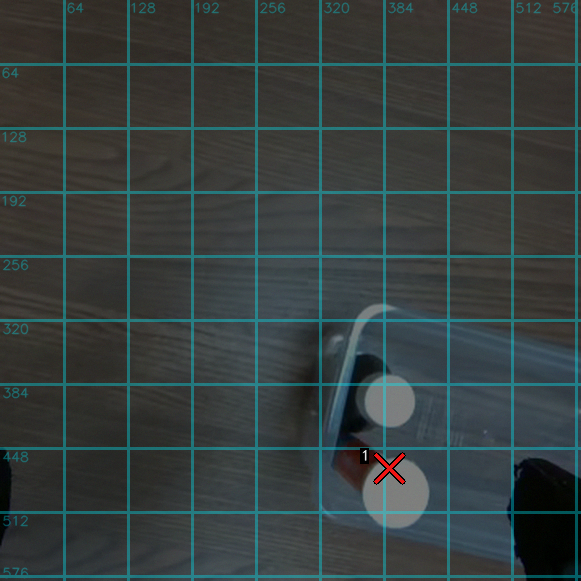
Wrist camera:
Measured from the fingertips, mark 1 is 19.3 centimetres away.
